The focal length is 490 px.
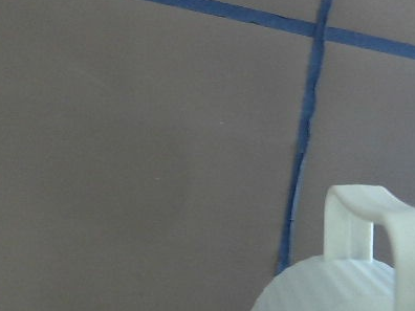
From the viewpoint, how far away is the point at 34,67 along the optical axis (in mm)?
298

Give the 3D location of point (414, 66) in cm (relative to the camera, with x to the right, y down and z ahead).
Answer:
(14.8, -6.4, 34.5)

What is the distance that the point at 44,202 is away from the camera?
296mm

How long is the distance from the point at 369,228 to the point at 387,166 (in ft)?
0.50

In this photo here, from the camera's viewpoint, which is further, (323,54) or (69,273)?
(323,54)

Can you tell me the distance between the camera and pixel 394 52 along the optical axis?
0.34 m

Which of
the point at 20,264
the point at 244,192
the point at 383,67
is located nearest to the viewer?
the point at 20,264

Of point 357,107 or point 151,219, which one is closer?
point 151,219

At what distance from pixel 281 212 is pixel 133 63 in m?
0.14

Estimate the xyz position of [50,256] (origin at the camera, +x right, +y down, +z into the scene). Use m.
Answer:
(-0.094, 0.061, 0.296)

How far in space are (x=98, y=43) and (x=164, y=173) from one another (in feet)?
0.30

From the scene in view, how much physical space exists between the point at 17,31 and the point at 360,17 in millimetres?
226

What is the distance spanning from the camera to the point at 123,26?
30.8cm

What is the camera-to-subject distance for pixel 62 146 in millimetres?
299

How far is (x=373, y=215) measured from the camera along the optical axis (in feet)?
0.50

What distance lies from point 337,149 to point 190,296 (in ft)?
0.46

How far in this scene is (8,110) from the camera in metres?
0.29

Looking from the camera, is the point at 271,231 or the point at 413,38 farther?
the point at 413,38

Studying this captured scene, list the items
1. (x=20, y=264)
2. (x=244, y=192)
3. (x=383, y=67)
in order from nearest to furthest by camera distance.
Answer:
1. (x=20, y=264)
2. (x=244, y=192)
3. (x=383, y=67)

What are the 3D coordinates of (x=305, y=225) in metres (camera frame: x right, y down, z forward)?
(0.066, 0.047, 0.326)

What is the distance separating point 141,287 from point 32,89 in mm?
138

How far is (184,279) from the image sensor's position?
1.018 feet

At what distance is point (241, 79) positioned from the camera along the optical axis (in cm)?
32.1
